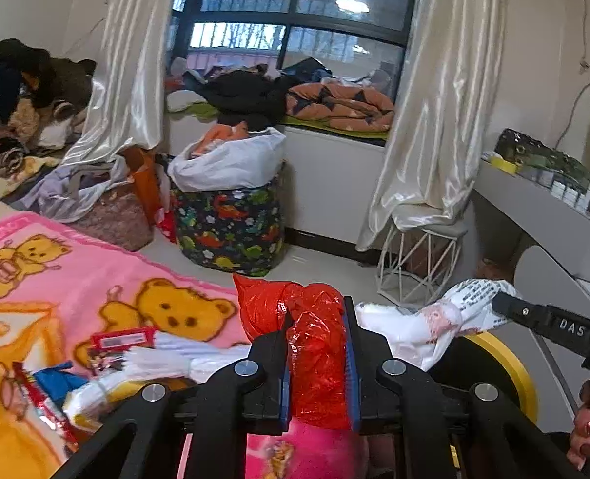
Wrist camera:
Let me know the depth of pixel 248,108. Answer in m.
1.40 metres

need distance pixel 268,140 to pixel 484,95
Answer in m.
0.99 metres

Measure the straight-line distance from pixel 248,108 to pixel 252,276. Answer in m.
0.82 metres

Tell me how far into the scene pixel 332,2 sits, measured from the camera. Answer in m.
1.71 metres

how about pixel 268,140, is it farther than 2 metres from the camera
No

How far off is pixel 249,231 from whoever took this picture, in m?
1.24 metres

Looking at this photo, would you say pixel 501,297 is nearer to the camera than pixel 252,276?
Yes

